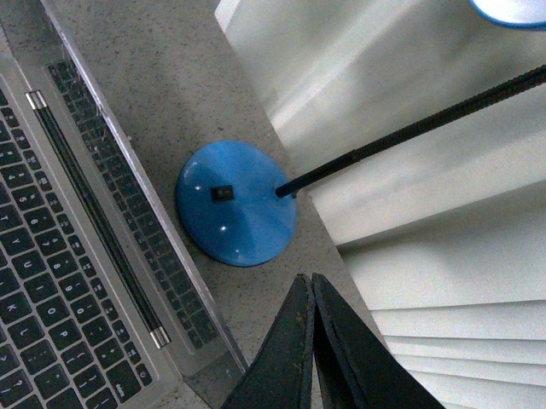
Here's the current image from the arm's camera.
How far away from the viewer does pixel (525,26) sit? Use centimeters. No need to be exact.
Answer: The distance from the camera to pixel (525,26) is 12 cm.
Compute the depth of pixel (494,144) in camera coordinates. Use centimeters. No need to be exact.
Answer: The z-distance from the camera to pixel (494,144) is 26 cm.
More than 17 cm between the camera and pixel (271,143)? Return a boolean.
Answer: True
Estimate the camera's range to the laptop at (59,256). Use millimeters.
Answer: From the lens, the laptop at (59,256) is about 257 mm away.
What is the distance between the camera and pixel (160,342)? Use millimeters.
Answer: Looking through the camera, pixel (160,342) is about 278 mm away.
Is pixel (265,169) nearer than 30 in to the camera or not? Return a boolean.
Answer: True
